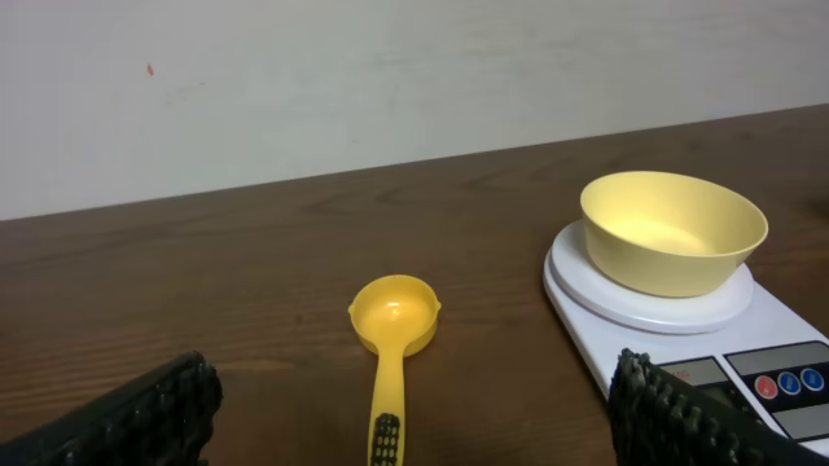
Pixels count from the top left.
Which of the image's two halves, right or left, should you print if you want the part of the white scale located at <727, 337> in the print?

Right

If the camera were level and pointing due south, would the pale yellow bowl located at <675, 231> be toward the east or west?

West

